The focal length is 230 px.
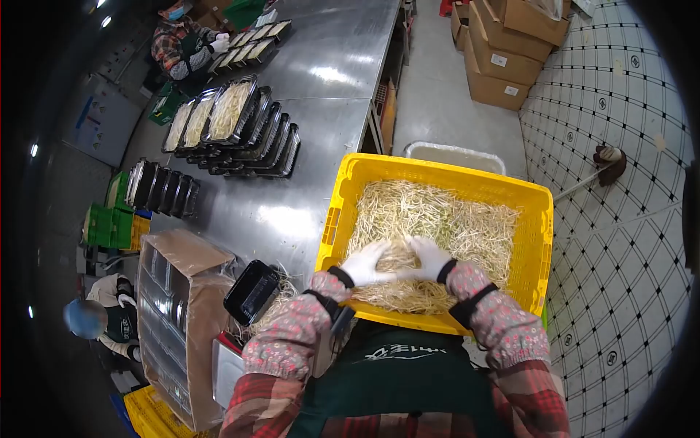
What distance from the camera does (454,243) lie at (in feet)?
2.139

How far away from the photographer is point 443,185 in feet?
2.043

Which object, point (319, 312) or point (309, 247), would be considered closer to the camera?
point (319, 312)

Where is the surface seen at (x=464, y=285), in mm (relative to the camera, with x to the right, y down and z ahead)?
(204, 133, 382)

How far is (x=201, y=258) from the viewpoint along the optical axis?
0.560 metres

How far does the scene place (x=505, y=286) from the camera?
1.904ft

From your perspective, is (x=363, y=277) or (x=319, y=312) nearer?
(x=319, y=312)

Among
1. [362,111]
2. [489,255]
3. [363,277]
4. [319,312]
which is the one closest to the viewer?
[319,312]

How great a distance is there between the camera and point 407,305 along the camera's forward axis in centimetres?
50.9

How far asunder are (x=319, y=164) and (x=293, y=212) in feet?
0.546

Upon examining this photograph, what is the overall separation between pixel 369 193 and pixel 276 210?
296 millimetres

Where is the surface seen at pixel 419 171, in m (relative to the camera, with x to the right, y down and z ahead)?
(0.160, -0.118, 0.564)

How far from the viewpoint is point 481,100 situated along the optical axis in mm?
1454

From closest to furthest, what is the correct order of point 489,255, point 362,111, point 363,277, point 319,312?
point 319,312 < point 363,277 < point 489,255 < point 362,111

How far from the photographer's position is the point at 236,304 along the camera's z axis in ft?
1.814

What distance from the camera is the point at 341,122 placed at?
689 mm

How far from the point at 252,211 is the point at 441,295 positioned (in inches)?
25.00

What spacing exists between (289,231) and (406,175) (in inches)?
14.70

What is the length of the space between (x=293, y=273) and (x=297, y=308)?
247mm

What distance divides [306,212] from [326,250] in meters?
0.162

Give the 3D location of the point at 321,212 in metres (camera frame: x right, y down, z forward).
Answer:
(-0.104, -0.011, 0.628)

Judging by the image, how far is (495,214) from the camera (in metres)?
0.625

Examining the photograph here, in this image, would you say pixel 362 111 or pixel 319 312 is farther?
pixel 362 111
